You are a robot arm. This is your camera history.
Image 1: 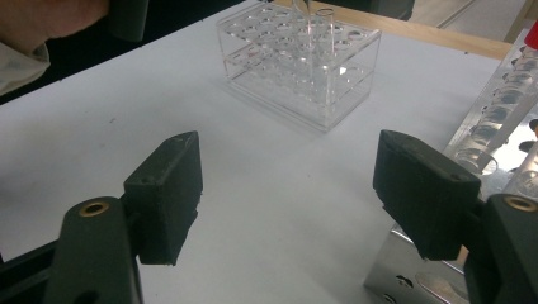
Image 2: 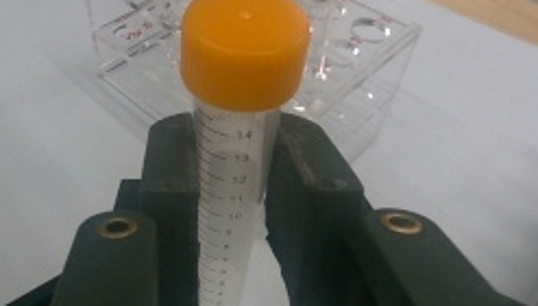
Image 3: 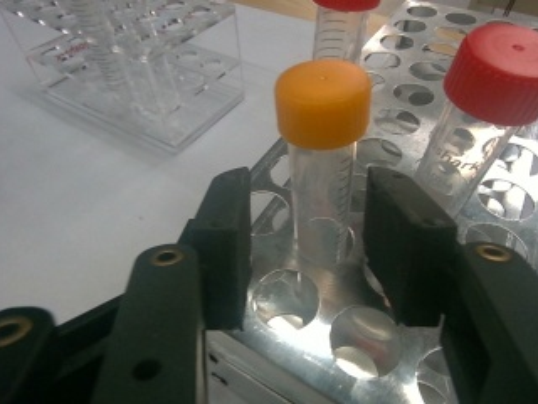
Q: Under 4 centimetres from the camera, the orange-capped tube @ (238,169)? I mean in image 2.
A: No.
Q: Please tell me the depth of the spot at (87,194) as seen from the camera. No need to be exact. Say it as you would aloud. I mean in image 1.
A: Twenty-four centimetres.
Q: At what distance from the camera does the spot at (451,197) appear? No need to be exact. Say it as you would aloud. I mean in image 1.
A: Seven centimetres.
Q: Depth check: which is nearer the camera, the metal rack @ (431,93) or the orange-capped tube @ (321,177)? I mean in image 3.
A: The orange-capped tube.
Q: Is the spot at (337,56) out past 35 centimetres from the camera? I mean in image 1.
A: No.
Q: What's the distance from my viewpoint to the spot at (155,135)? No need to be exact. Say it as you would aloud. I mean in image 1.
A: Twenty-nine centimetres.
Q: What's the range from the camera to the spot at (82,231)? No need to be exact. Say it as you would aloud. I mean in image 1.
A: Six centimetres.
